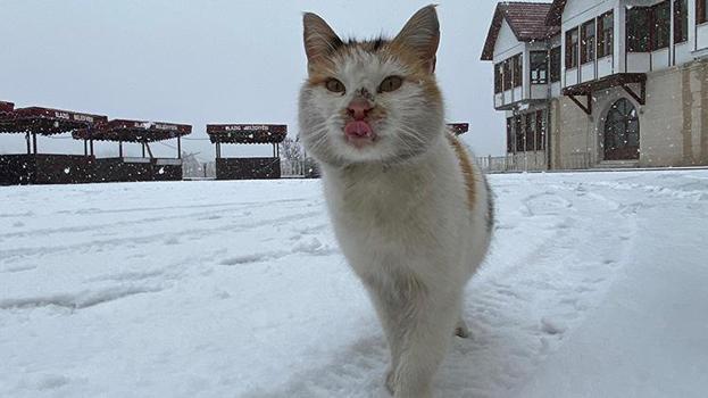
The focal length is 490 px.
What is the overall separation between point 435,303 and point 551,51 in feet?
89.6

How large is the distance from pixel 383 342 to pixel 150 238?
3179 mm

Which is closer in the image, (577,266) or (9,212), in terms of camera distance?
(577,266)

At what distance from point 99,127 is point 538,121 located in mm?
21860

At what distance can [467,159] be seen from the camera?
8.06 feet

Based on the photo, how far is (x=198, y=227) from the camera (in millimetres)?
5398

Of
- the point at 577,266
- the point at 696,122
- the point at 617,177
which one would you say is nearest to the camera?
the point at 577,266

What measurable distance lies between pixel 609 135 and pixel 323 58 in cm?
2299

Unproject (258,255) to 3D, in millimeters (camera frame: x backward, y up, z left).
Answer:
(-3932, -448, 760)

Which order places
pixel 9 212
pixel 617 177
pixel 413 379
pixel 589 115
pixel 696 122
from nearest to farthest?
pixel 413 379, pixel 9 212, pixel 617 177, pixel 696 122, pixel 589 115

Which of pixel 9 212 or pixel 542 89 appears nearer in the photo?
pixel 9 212

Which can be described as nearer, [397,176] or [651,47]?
[397,176]

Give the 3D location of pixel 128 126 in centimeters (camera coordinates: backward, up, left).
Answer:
(-2238, 327, 1019)

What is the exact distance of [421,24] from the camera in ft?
6.79

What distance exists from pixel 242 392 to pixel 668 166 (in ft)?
67.6

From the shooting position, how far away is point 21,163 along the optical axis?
17.0m

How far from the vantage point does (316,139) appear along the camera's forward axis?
1.90 metres

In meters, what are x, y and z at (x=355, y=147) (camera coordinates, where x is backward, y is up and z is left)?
(-1.73, 0.18, 0.00)

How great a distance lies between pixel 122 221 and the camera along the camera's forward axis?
19.1ft

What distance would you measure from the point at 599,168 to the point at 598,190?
42.9ft

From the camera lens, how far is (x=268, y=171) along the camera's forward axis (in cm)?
2364

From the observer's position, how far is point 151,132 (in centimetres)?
2342

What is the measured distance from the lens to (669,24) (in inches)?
723
